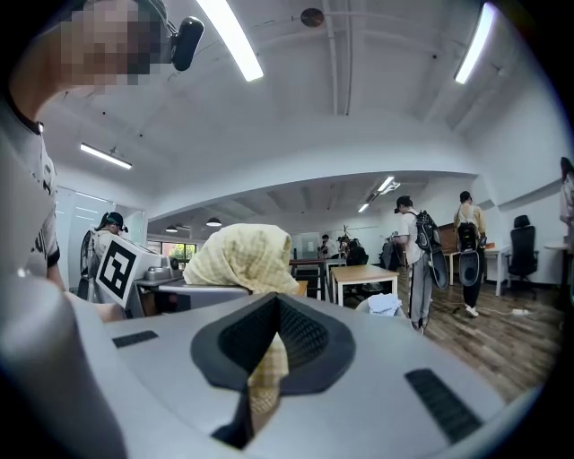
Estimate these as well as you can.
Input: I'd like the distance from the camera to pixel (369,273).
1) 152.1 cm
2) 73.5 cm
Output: 1)
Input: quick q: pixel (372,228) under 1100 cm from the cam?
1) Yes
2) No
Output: 1)
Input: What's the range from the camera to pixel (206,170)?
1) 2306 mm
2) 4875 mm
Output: 1)
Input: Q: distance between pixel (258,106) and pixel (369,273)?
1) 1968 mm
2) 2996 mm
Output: 2)
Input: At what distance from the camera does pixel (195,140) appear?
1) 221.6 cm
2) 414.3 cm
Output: 1)
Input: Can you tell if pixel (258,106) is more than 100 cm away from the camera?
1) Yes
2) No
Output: 1)
